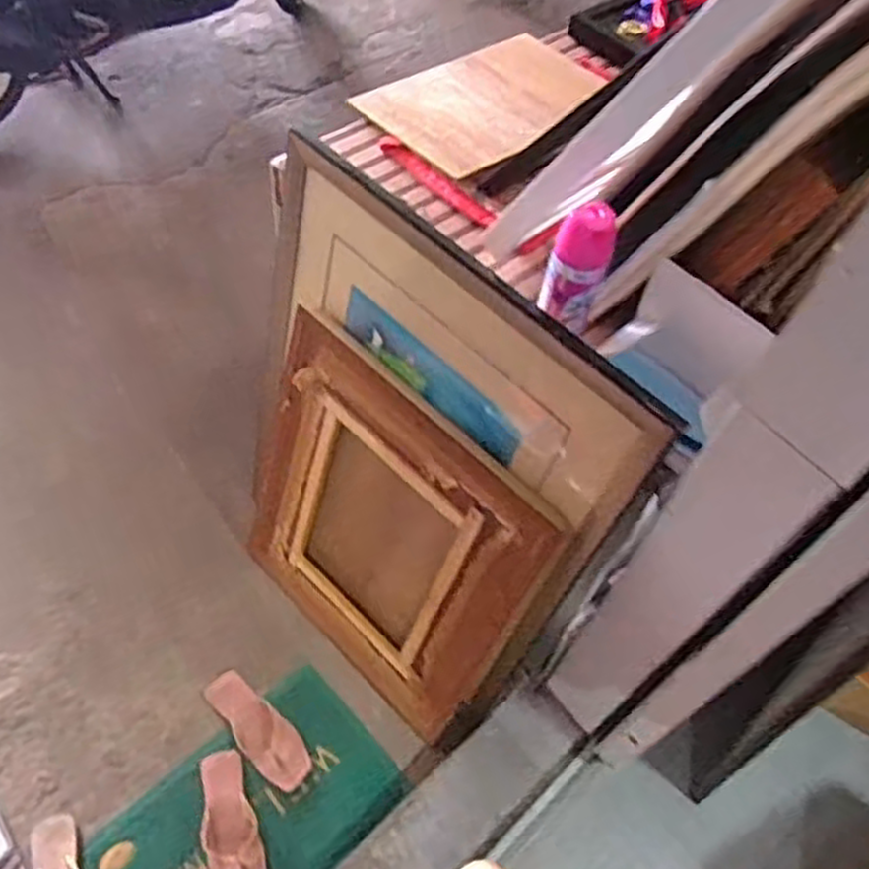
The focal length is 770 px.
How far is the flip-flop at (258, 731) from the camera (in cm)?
139.3
